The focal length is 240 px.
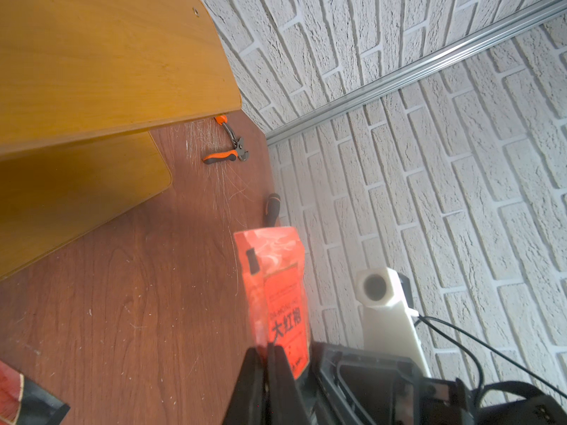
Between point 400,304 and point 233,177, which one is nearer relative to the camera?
point 400,304

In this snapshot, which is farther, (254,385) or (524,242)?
(524,242)

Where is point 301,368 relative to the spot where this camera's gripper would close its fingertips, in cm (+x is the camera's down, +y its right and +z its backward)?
(1.4, 1.5, -1.4)

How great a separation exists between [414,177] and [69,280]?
678 millimetres

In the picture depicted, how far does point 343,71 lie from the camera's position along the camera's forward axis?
2.053ft

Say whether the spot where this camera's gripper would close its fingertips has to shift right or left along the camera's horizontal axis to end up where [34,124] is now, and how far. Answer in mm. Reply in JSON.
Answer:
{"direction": "left", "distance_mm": 83}

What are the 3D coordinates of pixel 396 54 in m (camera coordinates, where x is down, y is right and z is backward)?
(-0.361, 0.273, -0.612)

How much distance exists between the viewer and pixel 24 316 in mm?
160

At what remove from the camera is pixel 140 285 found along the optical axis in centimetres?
25.0

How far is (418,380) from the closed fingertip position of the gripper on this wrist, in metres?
0.130

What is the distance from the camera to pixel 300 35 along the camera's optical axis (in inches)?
20.38

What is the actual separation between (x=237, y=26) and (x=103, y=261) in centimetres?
47.5

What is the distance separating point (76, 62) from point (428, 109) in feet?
2.392

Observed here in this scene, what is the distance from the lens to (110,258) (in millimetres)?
226

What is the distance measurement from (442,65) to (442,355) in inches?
25.38

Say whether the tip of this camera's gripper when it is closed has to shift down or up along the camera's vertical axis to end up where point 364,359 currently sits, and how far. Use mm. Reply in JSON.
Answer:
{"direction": "down", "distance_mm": 39}

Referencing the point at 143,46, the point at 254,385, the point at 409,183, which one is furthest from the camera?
the point at 409,183

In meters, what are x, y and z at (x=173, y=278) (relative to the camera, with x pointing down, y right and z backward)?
(0.079, -0.141, -0.291)

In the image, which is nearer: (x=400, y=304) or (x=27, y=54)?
(x=27, y=54)

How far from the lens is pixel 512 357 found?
489 millimetres

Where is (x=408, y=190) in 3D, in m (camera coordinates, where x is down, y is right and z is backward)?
(-0.051, 0.308, -0.620)

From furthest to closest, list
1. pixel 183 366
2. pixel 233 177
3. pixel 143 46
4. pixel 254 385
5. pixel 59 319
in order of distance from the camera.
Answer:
pixel 233 177
pixel 183 366
pixel 59 319
pixel 143 46
pixel 254 385

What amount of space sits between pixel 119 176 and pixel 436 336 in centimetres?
65.8

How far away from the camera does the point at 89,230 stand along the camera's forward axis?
210 millimetres

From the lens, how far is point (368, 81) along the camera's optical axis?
675 mm

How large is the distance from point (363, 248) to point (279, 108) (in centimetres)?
43.6

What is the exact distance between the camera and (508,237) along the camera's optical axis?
0.528 m
